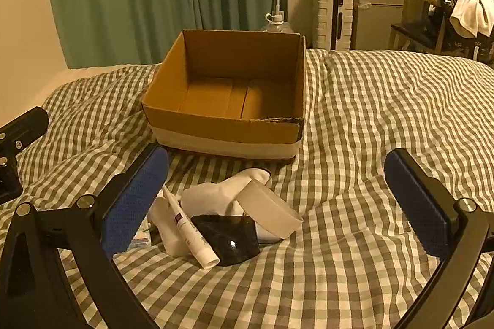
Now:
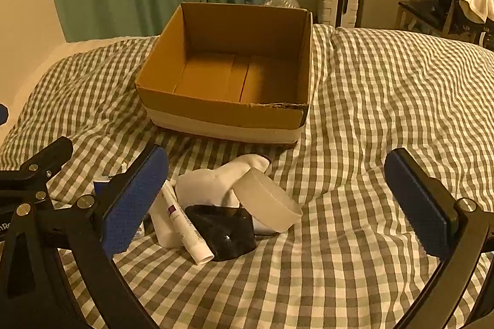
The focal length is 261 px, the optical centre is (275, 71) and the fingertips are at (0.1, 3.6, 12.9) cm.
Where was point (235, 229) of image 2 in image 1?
[239, 237]
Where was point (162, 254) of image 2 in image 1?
[169, 261]
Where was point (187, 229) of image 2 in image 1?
[193, 235]
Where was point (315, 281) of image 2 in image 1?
[318, 278]
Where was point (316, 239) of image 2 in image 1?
[317, 243]
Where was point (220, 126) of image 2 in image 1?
[222, 142]
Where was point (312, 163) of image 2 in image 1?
[310, 175]
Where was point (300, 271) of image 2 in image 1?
[303, 270]
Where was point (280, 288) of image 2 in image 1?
[284, 285]
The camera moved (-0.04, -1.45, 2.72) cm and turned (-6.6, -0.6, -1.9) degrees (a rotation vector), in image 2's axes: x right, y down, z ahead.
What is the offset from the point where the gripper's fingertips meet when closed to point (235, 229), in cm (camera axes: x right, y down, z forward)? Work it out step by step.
Same point in image 1: (239, 237)
Lens distortion: too large to triangulate
Depth by eye ~ 22.8 cm
Right of the camera ~ -4.1 cm
Down from the camera ~ 16.1 cm
Offset = (right, down, depth) - fingertips = (-4.1, 16.1, 22.8) - (0.1, 3.6, 12.9) = (-4.2, 12.5, 9.9) cm
Between the fingers? no
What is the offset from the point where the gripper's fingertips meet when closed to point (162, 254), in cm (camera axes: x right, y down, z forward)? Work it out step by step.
Same point in image 1: (169, 261)
Lens distortion: large, but it mostly cancels out here
Without the rotation = (169, 261) rotated by (6.6, 0.6, 1.9) degrees = (174, 215)
Shift in y = 215 - 254 = -39 px
Pixels from centre = 215 - 71 = 144 px
Depth = (focal length * move down - pixels from centre * move ahead) / shift = (261 * (-1.45) - 144 * 2.72) / (-39) = (-378.45 - 391.68) / (-39) = -770.13 / (-39) = 19.7 cm
Right of the camera ~ -11.5 cm
Down from the camera ~ 18.7 cm
Offset = (right, down, depth) - fingertips = (-11.5, 18.7, 19.7) - (0.1, 3.6, 12.9) = (-11.6, 15.1, 6.8) cm
Between the fingers? no
